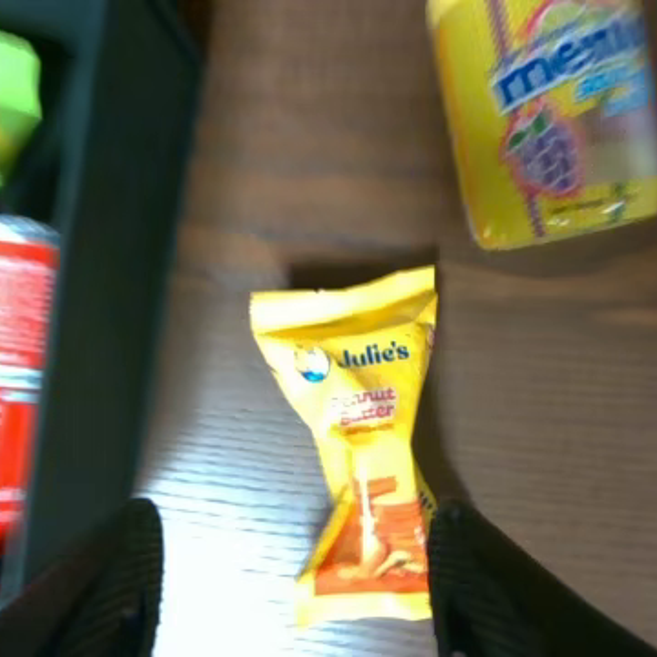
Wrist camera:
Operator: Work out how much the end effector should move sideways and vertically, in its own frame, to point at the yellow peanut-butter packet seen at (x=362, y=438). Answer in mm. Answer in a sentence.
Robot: Aligning the claw with the yellow peanut-butter packet seen at (x=362, y=438) in the gripper's own frame takes 24 millimeters to the right and 46 millimeters down.
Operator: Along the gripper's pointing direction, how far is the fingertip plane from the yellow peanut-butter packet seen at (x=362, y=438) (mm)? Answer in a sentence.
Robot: The along-axis distance from the fingertips to the yellow peanut-butter packet seen at (x=362, y=438) works out to 94 millimeters.
